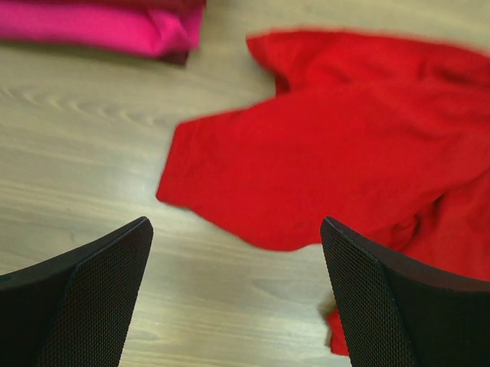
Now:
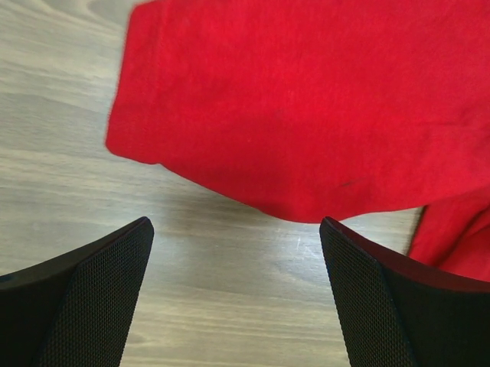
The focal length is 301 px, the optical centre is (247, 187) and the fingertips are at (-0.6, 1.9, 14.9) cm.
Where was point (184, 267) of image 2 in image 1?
[191, 281]
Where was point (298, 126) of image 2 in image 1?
[268, 189]
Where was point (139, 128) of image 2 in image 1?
[177, 187]
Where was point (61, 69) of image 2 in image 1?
[132, 152]
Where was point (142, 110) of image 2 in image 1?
[179, 178]
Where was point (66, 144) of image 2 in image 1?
[128, 195]
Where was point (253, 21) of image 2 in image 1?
[251, 129]
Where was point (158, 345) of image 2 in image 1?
[167, 342]
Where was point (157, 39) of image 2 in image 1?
[191, 141]
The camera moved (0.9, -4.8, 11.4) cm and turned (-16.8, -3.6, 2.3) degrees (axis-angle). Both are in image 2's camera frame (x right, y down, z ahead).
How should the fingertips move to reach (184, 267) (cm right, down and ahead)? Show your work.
Same point in image 1: (191, 281)
Lens distortion: small
Corrected for the turn = (191, 281) rotated by (16.8, 3.6, -2.3) degrees = (214, 191)
Disparity in y = 191 − 267 = -76 px
Pixels from centre = 191 − 187 = 4 px
Depth = (focal length × move down − pixels from centre × move ahead) ÷ disparity = (301 × (-4.8) − 4 × 11.4) ÷ (-76) = (-1444.8 − 45.6) ÷ (-76) = -1490.4 ÷ (-76) = 19.6 cm
Right of the camera = (x − centre x) × depth ÷ focal length = (184 − 247) × 19.6 ÷ 301 = -4.1 cm
Down from the camera = (y − centre y) × depth ÷ focal length = (267 − 187) × 19.6 ÷ 301 = 5.2 cm
From the fingertips = (right, down, depth) − fingertips = (-4.1, 5.2, 19.6) − (-0.6, 1.9, 14.9) = (-3.5, 3.3, 4.7) cm
Would closing now pinch that exact spot? no
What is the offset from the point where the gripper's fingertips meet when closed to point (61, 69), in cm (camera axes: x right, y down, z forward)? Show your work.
Same point in image 1: (132, 152)
Lens distortion: small
Corrected for the turn = (132, 152) rotated by (16.8, 3.6, -2.3) degrees = (142, 63)
Disparity in x = 142 − 61 = 81 px
Pixels from centre = 142 − 247 = -105 px
Depth = (focal length × move right − pixels from centre × move ahead) ÷ disparity = (301 × 0.9 − (-105) × 11.4) ÷ 81 = (270.9 − (-1197)) ÷ 81 = 1467.9 ÷ 81 = 18.1 cm
Right of the camera ≈ -11.3 cm
Down from the camera ≈ -7.2 cm
From the fingertips = (right, down, depth) − fingertips = (-11.3, -7.2, 18.1) − (-0.6, 1.9, 14.9) = (-10.7, -9.1, 3.2) cm
Would closing now pinch that exact spot? no
